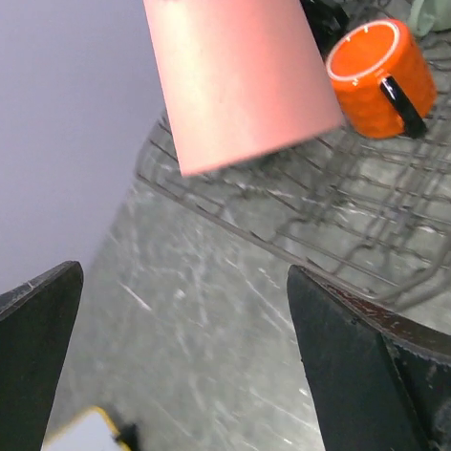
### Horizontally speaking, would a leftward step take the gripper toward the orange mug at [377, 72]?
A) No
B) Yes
A) No

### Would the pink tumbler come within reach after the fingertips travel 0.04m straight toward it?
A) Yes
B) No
B) No

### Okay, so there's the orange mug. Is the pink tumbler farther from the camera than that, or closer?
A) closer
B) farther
A) closer

